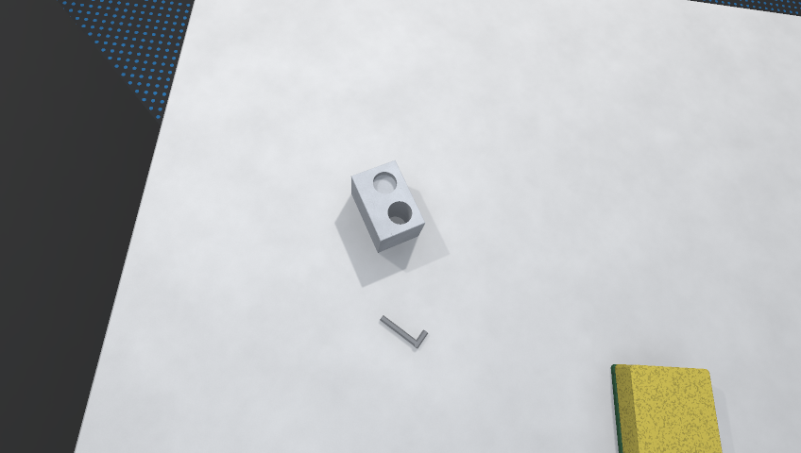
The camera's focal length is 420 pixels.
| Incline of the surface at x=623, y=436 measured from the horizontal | 89° |
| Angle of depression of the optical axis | 72° |
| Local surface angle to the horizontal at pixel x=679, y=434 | 0° |
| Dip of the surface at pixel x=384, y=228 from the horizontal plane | 0° |
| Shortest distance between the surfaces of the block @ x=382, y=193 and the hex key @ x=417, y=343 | 6.0 cm |
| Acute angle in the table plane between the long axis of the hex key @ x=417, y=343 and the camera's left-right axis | 36° |
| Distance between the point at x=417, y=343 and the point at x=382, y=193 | 13.9 cm |
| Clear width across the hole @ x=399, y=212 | 2.2 cm |
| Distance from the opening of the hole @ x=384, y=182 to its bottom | 0.7 cm |
